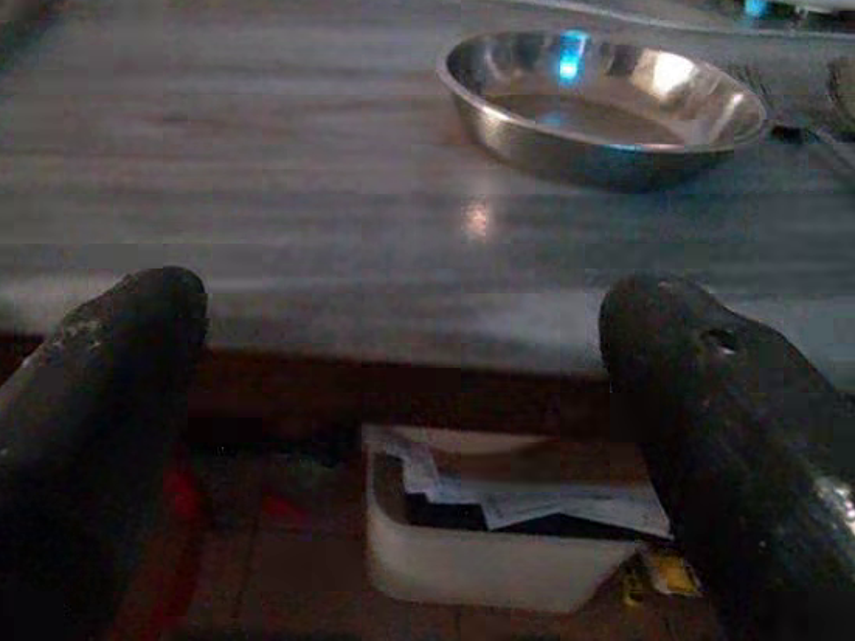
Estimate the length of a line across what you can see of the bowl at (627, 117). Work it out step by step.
True span ≈ 11.6 cm
Edge pixels: (439, 76), (744, 144)
Span in the image = √((744 - 439)² + (144 - 76)²) = 312 px
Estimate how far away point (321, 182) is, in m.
0.233
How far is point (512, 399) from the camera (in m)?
0.172
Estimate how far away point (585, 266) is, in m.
0.206
